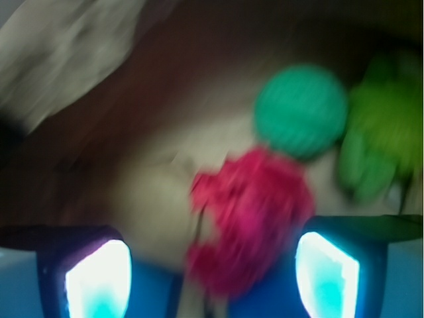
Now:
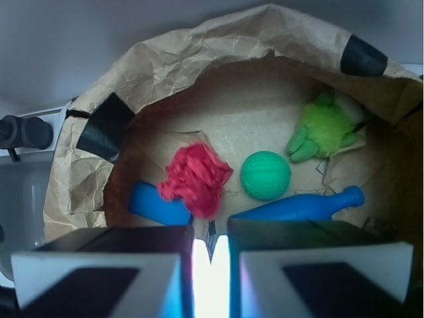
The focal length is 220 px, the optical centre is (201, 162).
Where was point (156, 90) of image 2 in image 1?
[60, 82]
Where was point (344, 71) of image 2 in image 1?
moved
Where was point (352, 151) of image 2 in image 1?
out of view
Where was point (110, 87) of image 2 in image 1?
out of view
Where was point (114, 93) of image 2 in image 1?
out of view
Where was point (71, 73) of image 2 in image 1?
out of view
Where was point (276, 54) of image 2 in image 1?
out of view
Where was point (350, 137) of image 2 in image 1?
out of view
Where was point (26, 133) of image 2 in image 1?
out of view
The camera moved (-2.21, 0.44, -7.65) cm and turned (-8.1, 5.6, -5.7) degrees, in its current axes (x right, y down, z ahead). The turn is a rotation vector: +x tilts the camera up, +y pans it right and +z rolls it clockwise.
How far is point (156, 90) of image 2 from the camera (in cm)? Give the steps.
In image 1: (60, 82)
Lens distortion: too large to triangulate
Depth ~ 13.8 cm
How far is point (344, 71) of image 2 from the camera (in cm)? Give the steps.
In image 1: it moved, so can't triangulate
Depth ~ 9.6 cm
